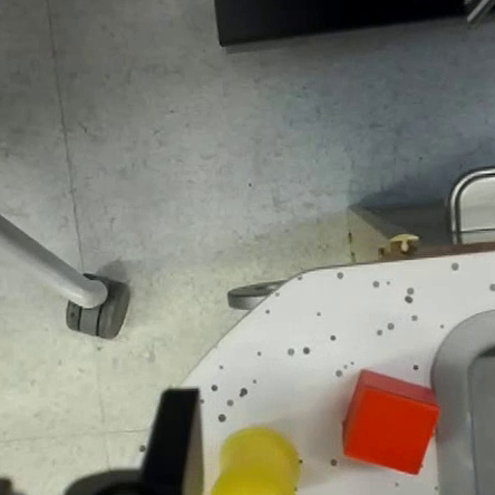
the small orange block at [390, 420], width roughly 1.3 inches
